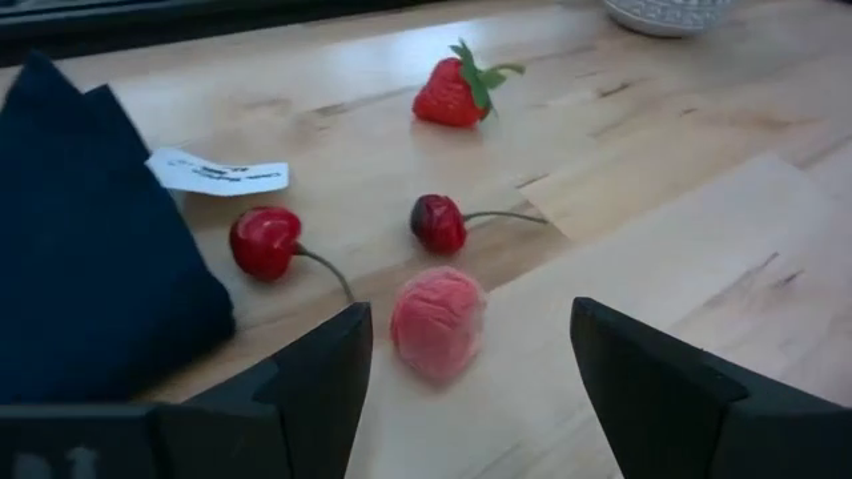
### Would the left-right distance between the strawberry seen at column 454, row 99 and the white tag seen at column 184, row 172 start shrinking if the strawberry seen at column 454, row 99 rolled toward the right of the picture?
no

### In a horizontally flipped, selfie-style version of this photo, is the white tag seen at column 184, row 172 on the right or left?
right

